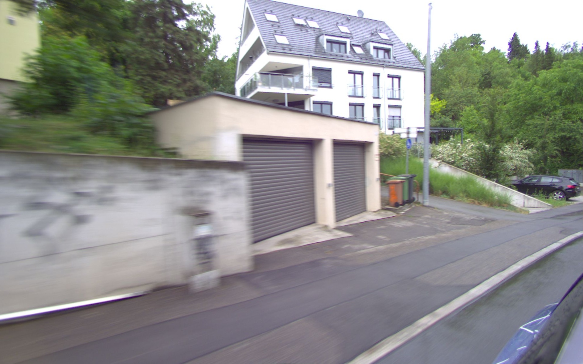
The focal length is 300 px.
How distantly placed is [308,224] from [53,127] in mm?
5649

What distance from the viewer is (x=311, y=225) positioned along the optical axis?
7.51m

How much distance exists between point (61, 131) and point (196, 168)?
3034 mm

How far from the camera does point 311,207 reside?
7671 mm

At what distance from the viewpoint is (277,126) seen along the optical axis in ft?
20.1

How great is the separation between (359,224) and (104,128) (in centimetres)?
651

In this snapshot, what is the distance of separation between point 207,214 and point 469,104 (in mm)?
58957

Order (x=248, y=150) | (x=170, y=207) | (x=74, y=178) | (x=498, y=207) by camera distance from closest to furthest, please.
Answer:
(x=74, y=178), (x=170, y=207), (x=248, y=150), (x=498, y=207)

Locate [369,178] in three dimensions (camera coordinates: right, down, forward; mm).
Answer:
(2820, 6, 10335)

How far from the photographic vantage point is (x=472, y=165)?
1912 cm

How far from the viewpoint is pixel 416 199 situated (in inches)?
472

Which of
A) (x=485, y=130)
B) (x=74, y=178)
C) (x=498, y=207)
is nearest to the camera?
(x=74, y=178)

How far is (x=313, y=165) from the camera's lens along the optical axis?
7.69 meters

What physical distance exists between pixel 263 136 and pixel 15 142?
3.87 metres

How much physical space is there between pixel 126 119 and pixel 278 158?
3159 millimetres

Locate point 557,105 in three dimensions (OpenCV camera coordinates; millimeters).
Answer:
(26100, -6772, 29132)

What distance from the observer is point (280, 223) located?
6672mm

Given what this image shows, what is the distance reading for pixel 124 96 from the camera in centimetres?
660

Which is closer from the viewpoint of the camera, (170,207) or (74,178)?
(74,178)

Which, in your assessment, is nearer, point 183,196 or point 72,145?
point 183,196

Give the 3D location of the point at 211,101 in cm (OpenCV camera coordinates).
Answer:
(-126, -123, 502)

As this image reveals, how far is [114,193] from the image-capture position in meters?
3.32

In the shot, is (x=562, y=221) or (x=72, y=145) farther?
(x=562, y=221)
